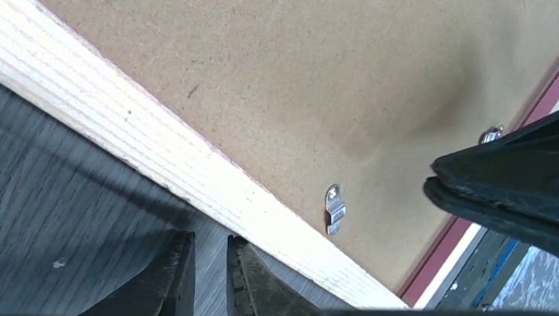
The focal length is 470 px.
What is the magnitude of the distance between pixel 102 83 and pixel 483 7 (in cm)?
16.4

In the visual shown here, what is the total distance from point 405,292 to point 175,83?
0.190 m

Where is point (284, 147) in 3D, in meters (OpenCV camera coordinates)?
(0.001, -0.003, 0.151)

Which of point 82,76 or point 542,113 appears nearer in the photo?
point 82,76

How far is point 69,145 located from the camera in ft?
0.357

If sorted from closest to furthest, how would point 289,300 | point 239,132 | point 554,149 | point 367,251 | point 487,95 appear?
point 289,300 → point 239,132 → point 554,149 → point 367,251 → point 487,95

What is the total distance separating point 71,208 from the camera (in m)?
0.115

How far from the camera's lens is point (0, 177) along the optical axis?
100 mm

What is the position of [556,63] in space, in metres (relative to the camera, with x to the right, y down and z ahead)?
(0.146, -0.050, 0.275)

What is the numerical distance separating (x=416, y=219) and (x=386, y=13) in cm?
11.0

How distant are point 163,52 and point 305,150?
64 millimetres

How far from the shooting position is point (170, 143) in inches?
4.31

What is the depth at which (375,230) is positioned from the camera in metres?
0.211

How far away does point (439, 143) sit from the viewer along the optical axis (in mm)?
220

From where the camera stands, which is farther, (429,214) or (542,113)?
(542,113)

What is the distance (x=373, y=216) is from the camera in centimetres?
20.4

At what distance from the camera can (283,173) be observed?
155mm

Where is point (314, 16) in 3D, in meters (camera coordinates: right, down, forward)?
(0.009, -0.040, 0.140)

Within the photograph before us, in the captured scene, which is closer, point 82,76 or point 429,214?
point 82,76

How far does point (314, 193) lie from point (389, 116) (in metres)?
0.042

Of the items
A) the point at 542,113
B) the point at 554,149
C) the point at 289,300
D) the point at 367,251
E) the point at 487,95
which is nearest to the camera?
the point at 289,300

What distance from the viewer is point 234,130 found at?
0.134 m

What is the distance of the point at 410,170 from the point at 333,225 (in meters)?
0.048
